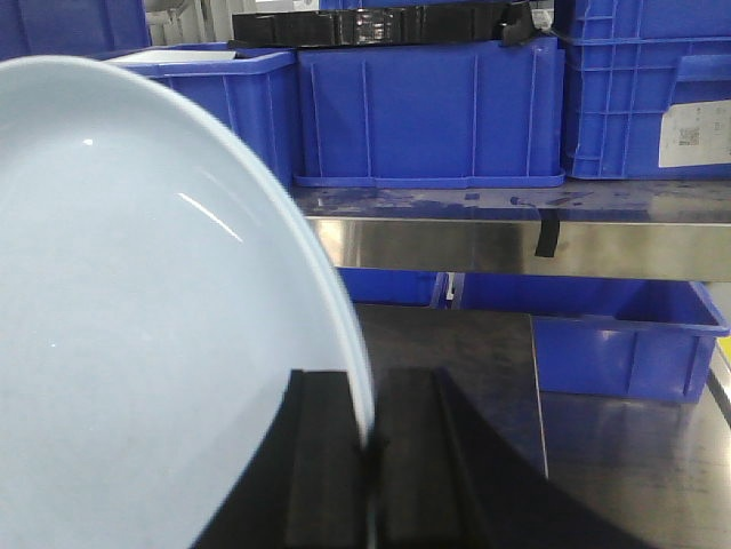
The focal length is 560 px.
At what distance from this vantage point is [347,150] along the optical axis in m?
0.74

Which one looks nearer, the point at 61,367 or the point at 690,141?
the point at 61,367

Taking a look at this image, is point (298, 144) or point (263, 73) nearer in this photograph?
point (263, 73)

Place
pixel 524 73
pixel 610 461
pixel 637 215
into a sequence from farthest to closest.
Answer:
pixel 610 461 > pixel 524 73 > pixel 637 215

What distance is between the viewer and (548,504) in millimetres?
74

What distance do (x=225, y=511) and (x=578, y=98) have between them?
0.73m

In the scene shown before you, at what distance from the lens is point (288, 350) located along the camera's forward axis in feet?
0.48

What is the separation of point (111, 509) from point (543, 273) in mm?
504

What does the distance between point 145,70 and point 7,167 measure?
1.720ft

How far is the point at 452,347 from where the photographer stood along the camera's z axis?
22.10 inches

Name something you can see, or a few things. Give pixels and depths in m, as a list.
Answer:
- black lid (377,23): 0.650 m

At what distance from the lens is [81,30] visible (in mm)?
853

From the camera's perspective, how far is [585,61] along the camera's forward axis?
2.229 feet

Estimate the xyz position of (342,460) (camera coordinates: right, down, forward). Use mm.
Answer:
(-4, 32, 89)

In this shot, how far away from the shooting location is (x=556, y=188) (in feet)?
2.29

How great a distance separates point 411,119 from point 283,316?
0.60 meters

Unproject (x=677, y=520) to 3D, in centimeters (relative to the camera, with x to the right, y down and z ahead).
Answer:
(46.6, 39.5, 84.9)

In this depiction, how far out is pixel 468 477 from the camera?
0.264 ft
